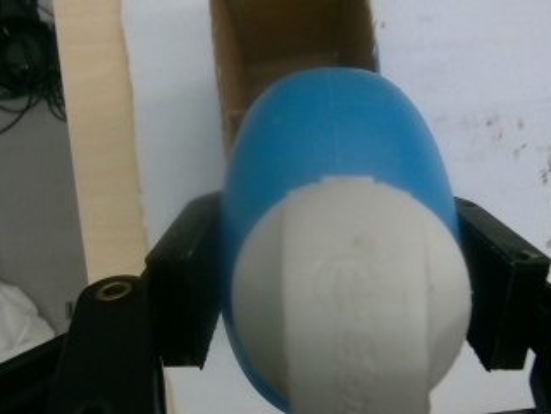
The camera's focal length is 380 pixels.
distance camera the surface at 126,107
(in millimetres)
428

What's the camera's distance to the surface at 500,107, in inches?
14.7

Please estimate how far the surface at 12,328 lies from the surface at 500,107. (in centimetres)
132.3

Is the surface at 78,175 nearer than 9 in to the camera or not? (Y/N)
N

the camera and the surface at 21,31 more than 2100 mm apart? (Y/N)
N

